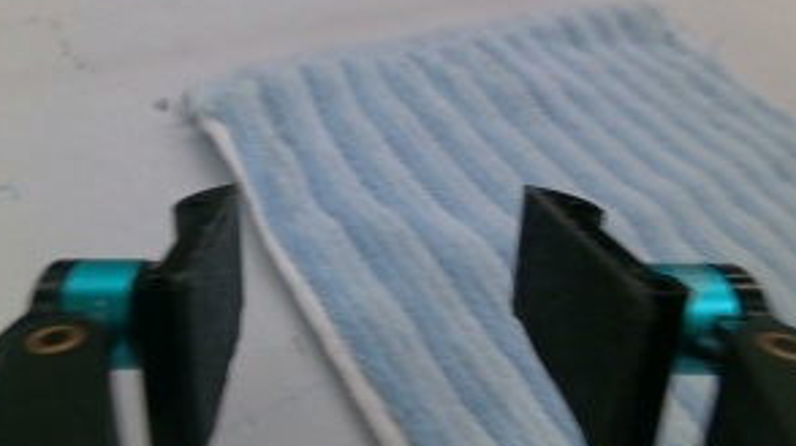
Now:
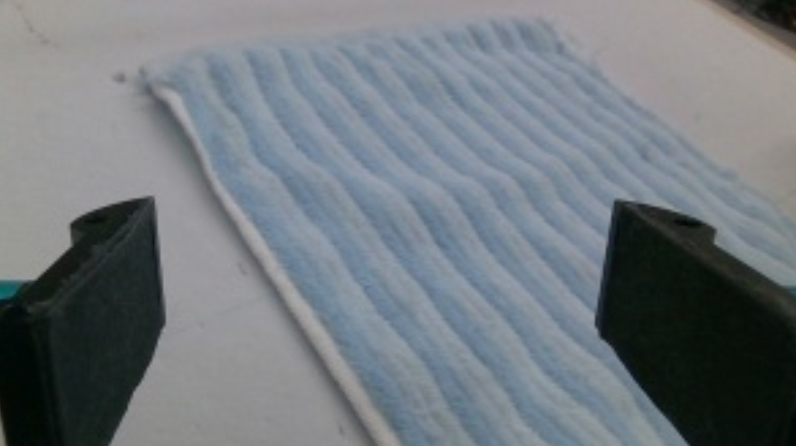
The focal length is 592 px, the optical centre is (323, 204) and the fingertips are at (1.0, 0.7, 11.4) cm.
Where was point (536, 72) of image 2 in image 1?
[643, 71]
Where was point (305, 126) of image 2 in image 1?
[372, 157]
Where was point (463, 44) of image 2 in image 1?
[554, 41]
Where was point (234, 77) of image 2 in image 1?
[289, 100]
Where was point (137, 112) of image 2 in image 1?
[179, 148]
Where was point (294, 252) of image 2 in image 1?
[360, 324]
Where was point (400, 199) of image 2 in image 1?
[486, 250]
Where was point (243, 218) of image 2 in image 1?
[299, 282]
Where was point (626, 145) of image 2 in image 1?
[758, 160]
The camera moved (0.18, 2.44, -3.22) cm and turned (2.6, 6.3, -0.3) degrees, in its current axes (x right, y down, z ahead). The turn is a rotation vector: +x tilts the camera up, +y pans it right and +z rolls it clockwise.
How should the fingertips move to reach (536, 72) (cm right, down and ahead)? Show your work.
Same point in image 1: (643, 71)
Lens distortion: small
Without the rotation = (643, 71) rotated by (-2.6, -6.3, 0.3) degrees = (562, 106)
Disparity in y = 106 − 72 = 34 px
Pixels from centre = 106 − 204 = -98 px
Depth = (focal length × move down − pixels from centre × move ahead) ÷ disparity = (592 × 2.44 − (-98) × (-3.22)) ÷ 34 = (1444.48 − 315.56) ÷ 34 = 1128.92 ÷ 34 = 33.2 cm
Right of the camera = (x − centre x) × depth ÷ focal length = (536 − 323) × 33.2 ÷ 592 = 11.9 cm
Down from the camera = (y − centre y) × depth ÷ focal length = (72 − 204) × 33.2 ÷ 592 = -7.4 cm
From the fingertips = (right, down, depth) − fingertips = (11.9, -7.4, 33.2) − (1.0, 0.7, 11.4) = (10.9, -8.1, 21.8) cm
Between the fingers? no
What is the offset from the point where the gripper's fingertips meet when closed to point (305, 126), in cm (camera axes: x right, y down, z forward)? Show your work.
Same point in image 1: (372, 157)
Lens distortion: small
Without the rotation = (372, 157) rotated by (-2.6, -6.3, 0.3) degrees = (307, 184)
Disparity in y = 184 − 126 = 58 px
Pixels from centre = 184 − 204 = -20 px
Depth = (focal length × move down − pixels from centre × move ahead) ÷ disparity = (592 × 2.44 − (-20) × (-3.22)) ÷ 58 = (1444.48 − 64.4) ÷ 58 = 1380.08 ÷ 58 = 23.8 cm
Right of the camera = (x − centre x) × depth ÷ focal length = (305 − 323) × 23.8 ÷ 592 = -0.7 cm
Down from the camera = (y − centre y) × depth ÷ focal length = (126 − 204) × 23.8 ÷ 592 = -3.1 cm
From the fingertips = (right, down, depth) − fingertips = (-0.7, -3.1, 23.8) − (1.0, 0.7, 11.4) = (-1.7, -3.8, 12.4) cm
Between the fingers? no
